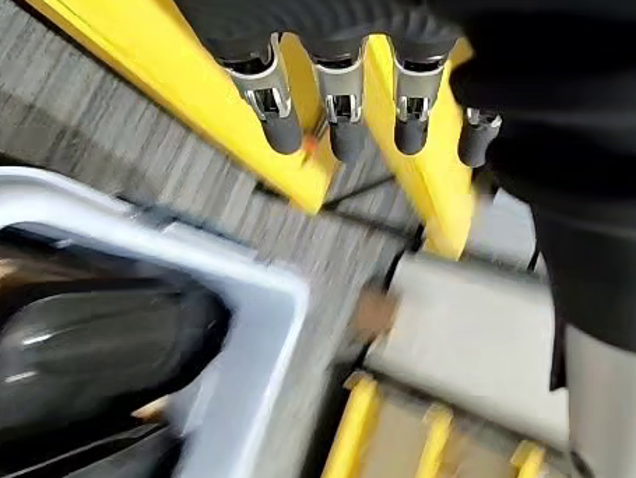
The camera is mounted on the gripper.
Q: What is the depth value of the spot at (575, 256)?
A) 10.1cm
B) 3.4cm
C) 5.8cm
A: C
Q: Guess how far the spot at (99, 348) is from the lens.
A) 37.2cm
B) 18.4cm
C) 75.1cm
A: A
Q: Of the two, the spot at (473, 122) and the spot at (572, 347), which one is farther back?
A) the spot at (473, 122)
B) the spot at (572, 347)
A: A
